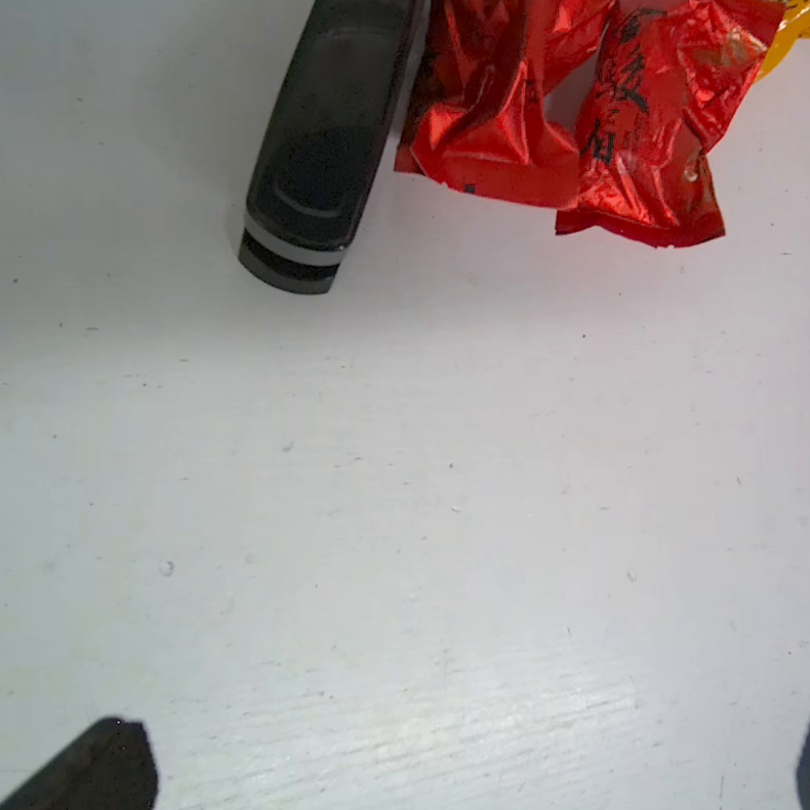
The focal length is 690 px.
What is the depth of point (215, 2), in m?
0.207
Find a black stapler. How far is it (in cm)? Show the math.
Pixel: (336, 99)
Endpoints: (285, 74), (396, 115)
Apparent size = √((396 - 285)² + (115 - 74)²) = 118 px
Physical size ≈ 2.9 cm
Depth = focal length × physical size / apparent size = 690 × 2.9 / 118 = 17.0 cm
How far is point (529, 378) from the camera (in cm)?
23.7
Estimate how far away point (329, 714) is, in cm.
21.3
